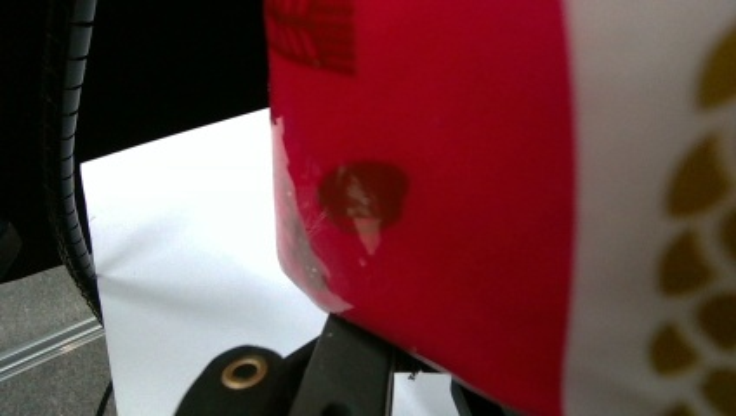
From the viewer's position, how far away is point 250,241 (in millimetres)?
238

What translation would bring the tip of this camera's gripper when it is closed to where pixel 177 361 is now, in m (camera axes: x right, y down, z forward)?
(-0.098, 0.064, 0.064)

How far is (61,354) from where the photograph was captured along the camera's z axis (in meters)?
1.012

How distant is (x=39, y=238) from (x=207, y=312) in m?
1.094

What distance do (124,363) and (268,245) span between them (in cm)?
9.3

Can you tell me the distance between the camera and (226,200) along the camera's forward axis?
27.6 cm

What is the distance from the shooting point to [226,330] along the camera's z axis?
0.617 feet

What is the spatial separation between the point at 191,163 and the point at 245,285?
0.529 feet

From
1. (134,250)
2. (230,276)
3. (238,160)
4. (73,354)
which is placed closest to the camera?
(230,276)

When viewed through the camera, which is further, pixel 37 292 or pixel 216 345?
pixel 37 292

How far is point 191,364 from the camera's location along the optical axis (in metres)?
0.174

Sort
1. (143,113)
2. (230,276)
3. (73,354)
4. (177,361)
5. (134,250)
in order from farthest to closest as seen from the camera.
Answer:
(73,354) → (143,113) → (134,250) → (230,276) → (177,361)

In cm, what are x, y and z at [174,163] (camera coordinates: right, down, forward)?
(-16.6, -3.9, 32.5)

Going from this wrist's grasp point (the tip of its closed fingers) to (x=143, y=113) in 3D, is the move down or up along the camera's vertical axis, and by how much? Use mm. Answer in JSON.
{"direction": "up", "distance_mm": 223}

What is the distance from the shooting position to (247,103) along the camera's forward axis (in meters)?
0.903

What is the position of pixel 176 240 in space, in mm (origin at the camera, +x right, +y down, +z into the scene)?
(-125, 20, 245)

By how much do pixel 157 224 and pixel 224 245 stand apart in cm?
6.1

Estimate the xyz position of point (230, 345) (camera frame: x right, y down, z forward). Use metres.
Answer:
(-0.066, 0.066, 0.181)

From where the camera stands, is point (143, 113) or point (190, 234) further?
point (143, 113)

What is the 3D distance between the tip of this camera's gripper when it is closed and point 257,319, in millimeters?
113

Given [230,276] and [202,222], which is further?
[202,222]

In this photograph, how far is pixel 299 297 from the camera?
20.1 centimetres

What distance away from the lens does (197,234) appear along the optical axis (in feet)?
0.814

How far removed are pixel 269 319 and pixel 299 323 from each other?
0.052 feet

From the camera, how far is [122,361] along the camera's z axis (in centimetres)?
17.8
